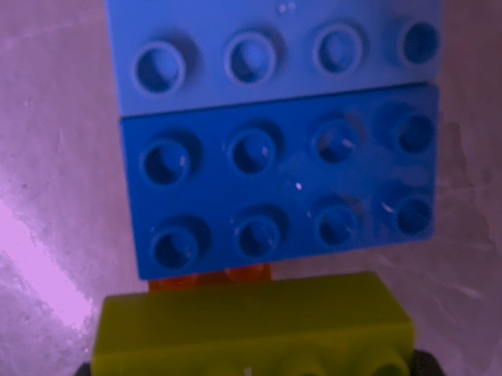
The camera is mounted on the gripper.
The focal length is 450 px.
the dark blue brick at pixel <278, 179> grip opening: 3.0 cm
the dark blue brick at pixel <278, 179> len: 6.0 cm
